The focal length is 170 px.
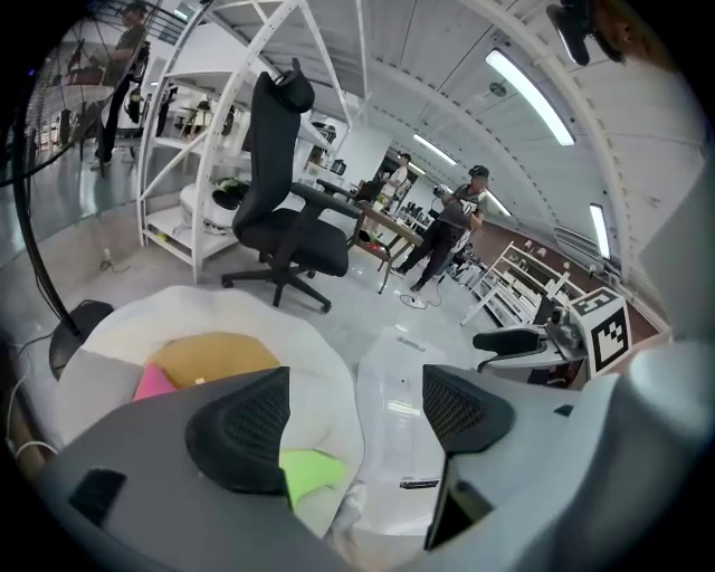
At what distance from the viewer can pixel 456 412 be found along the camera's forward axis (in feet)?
0.168

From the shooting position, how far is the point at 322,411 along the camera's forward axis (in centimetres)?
41.3

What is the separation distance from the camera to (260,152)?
43.7 cm

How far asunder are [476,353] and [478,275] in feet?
12.491

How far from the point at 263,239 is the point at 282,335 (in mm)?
368

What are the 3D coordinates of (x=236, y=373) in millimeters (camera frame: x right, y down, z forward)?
(-363, 263, 384)

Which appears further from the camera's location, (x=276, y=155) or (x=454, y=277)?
(x=454, y=277)

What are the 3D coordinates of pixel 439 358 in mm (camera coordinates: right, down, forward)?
(435, 420, 844)

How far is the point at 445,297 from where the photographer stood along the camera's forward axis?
2.799 meters

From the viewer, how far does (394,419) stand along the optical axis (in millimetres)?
697

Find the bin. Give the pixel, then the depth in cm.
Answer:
(397, 413), 72.7 cm

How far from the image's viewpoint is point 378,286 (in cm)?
178.4

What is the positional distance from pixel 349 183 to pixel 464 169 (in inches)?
142.57

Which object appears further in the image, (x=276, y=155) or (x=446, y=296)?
(x=446, y=296)

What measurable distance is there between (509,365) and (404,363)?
85.3 cm

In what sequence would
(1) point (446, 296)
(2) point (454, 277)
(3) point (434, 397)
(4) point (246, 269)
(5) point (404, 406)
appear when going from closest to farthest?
(3) point (434, 397) → (5) point (404, 406) → (4) point (246, 269) → (1) point (446, 296) → (2) point (454, 277)

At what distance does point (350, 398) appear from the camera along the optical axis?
482mm

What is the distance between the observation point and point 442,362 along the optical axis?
827 mm

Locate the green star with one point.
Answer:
(313, 475)
